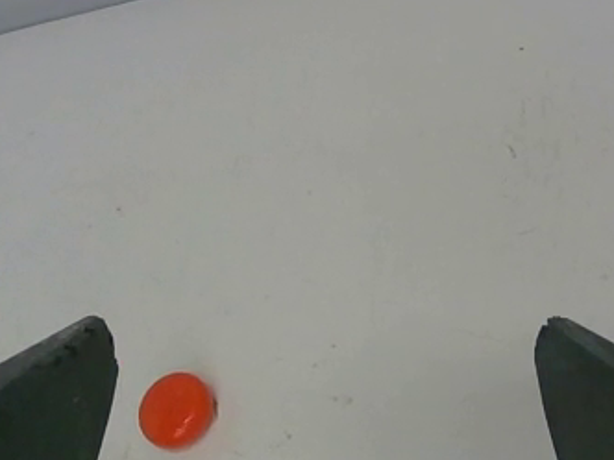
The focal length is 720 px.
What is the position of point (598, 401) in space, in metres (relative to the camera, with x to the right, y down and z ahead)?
(0.047, 0.028, 0.115)

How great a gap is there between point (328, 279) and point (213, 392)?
0.345ft

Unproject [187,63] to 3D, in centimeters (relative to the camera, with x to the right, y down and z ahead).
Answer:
(-11.0, -15.4, 67.7)

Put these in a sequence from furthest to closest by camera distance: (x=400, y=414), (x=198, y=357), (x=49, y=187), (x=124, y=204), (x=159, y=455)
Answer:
(x=49, y=187)
(x=124, y=204)
(x=198, y=357)
(x=159, y=455)
(x=400, y=414)

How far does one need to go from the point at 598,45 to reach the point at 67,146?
18.13 inches

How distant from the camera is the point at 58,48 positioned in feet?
2.531

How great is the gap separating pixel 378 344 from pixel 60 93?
0.452 metres

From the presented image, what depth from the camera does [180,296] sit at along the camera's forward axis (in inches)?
20.51

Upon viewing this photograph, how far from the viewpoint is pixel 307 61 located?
2.034 feet

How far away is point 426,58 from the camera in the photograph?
0.573m

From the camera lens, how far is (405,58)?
1.907 ft

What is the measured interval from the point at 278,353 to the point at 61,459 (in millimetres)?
349

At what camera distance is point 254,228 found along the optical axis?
534 mm

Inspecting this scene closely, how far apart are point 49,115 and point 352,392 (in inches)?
17.43

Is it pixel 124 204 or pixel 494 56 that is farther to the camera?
pixel 124 204

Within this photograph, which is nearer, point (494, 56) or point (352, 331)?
point (352, 331)

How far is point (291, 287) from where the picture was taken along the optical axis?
492mm

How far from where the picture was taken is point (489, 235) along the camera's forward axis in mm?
461

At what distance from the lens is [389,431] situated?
41.0 centimetres

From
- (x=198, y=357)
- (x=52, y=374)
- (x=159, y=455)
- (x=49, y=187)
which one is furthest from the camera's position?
(x=49, y=187)

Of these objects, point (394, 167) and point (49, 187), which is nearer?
point (394, 167)

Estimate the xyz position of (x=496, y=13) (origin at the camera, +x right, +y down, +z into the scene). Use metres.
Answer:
(0.152, -0.173, 0.574)

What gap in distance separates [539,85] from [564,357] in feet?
1.392
